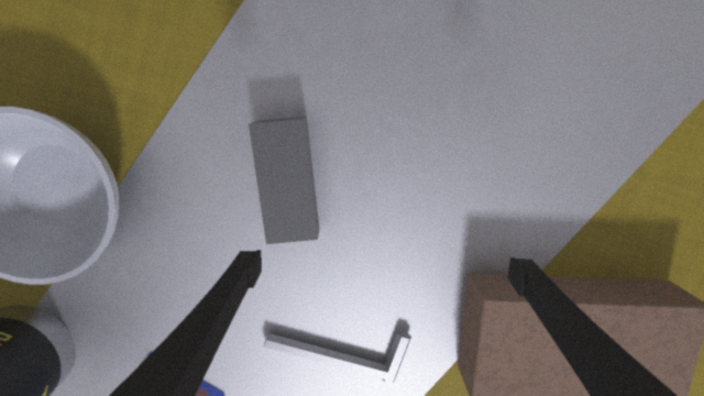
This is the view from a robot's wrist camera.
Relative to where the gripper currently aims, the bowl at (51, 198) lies 0.179 meters to the left and 0.004 meters up.
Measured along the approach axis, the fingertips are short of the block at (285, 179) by 0.062 meters.
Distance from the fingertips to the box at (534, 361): 0.124 meters.
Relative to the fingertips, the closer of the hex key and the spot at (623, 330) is the hex key.
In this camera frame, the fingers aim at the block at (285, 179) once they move up.
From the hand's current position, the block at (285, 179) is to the left.
